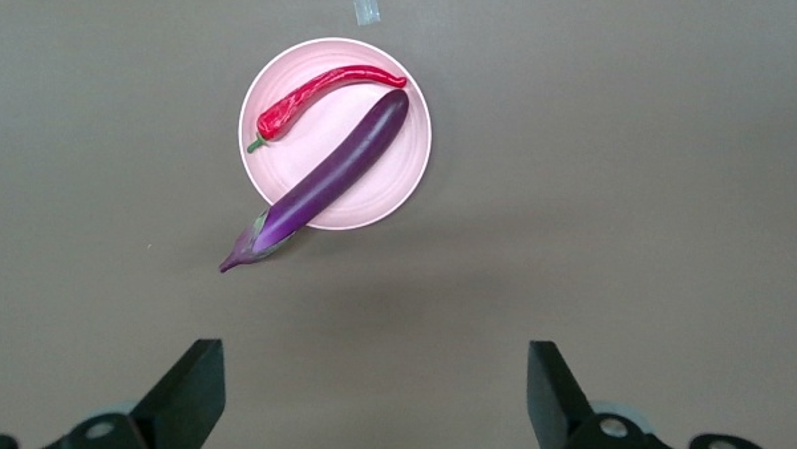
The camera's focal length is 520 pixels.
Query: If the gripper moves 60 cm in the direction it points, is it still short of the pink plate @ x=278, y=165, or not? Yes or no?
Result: no
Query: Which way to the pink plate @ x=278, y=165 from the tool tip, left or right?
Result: left
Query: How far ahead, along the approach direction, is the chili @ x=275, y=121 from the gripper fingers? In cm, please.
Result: approx. 37.1 cm
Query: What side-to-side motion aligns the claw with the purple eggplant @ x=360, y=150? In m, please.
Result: 0.040 m left
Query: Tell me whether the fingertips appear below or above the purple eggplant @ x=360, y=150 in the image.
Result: below
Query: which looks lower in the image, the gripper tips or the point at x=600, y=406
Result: the point at x=600, y=406
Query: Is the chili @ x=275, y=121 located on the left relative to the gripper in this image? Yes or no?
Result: yes
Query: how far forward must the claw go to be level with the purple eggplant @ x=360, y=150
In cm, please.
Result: approx. 35.7 cm
